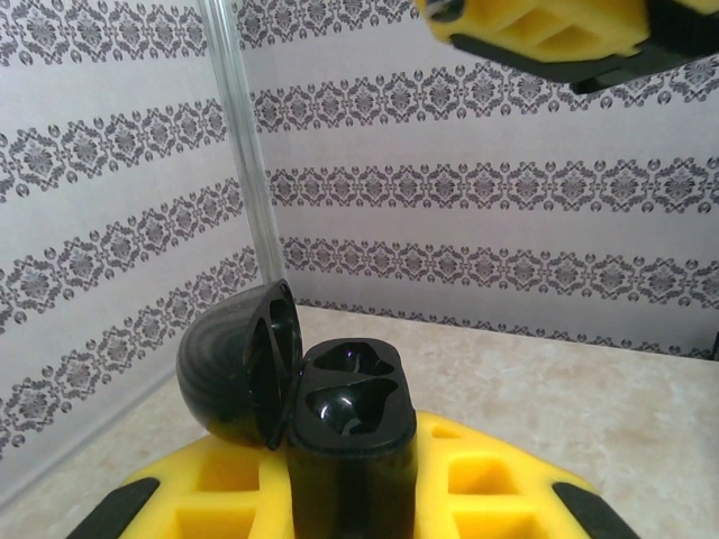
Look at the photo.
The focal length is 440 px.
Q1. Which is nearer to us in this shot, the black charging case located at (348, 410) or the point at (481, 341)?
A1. the black charging case located at (348, 410)

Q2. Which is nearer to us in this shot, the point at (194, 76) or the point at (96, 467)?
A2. the point at (96, 467)

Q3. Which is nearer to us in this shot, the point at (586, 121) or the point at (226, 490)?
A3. the point at (226, 490)

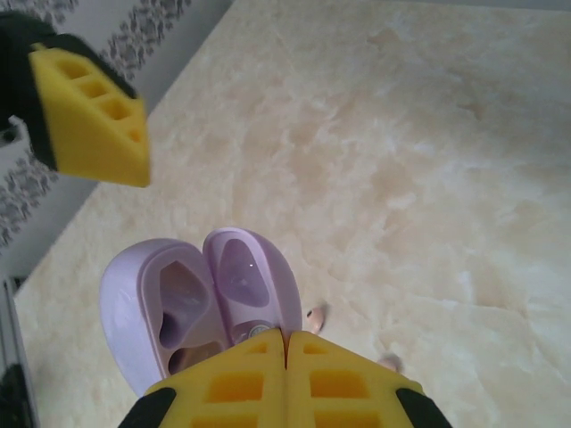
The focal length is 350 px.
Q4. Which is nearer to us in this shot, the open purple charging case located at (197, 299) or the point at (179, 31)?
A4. the open purple charging case located at (197, 299)

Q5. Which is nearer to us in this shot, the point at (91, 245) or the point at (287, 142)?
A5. the point at (287, 142)

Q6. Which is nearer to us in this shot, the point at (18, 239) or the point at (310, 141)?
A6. the point at (310, 141)

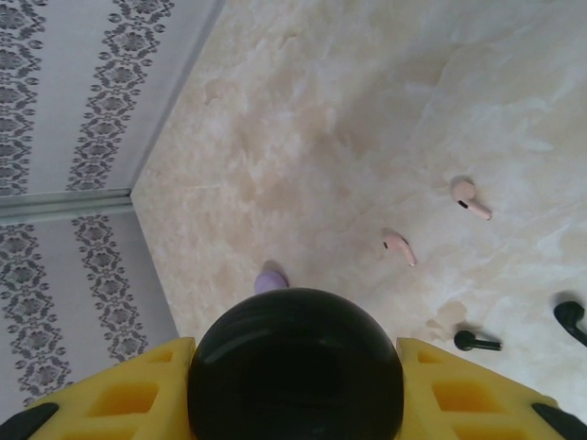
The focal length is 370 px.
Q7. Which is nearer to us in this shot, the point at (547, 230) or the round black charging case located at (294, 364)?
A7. the round black charging case located at (294, 364)

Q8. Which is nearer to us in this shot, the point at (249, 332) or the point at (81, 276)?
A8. the point at (249, 332)

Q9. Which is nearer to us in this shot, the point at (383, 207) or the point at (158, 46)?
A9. the point at (383, 207)

